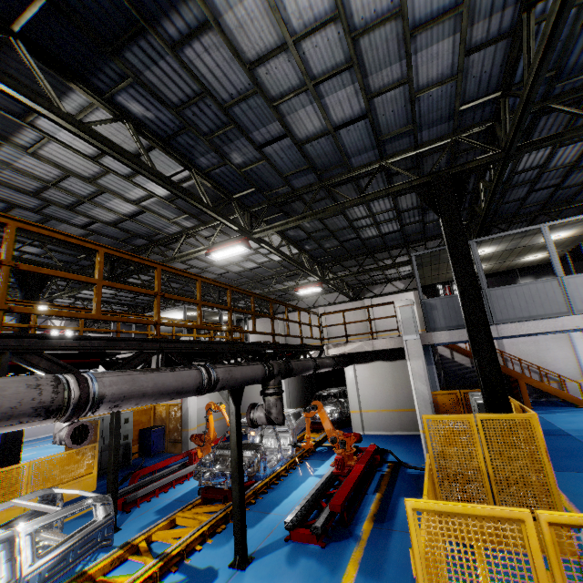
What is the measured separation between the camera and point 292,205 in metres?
10.7

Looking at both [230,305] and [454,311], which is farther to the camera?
[454,311]

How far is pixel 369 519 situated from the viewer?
21.7 ft

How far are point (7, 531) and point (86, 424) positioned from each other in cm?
345

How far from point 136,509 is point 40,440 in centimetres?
1903

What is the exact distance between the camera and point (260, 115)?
6.70 meters

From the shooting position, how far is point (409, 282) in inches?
870

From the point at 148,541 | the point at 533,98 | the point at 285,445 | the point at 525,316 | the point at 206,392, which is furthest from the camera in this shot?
the point at 285,445

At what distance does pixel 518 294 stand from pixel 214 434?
1196 cm

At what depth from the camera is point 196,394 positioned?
4730 mm

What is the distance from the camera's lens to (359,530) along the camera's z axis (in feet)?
20.5

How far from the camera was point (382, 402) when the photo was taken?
13.9m

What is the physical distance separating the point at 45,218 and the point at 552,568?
45.1 feet

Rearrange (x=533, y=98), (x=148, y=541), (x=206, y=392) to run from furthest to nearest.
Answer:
(x=148, y=541) > (x=533, y=98) > (x=206, y=392)

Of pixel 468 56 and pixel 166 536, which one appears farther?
pixel 166 536

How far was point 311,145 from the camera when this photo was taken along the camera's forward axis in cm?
779

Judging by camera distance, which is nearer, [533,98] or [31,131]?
[533,98]

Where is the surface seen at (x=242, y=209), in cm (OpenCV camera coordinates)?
(-172, -288, 1030)

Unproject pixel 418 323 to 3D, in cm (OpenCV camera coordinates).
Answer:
(930, 237, 2133)

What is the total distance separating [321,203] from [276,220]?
1.99m

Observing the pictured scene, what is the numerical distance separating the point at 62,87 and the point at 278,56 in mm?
4226

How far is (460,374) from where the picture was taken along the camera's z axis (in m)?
19.7

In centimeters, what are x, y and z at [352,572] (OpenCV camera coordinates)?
(106, 487, 505)
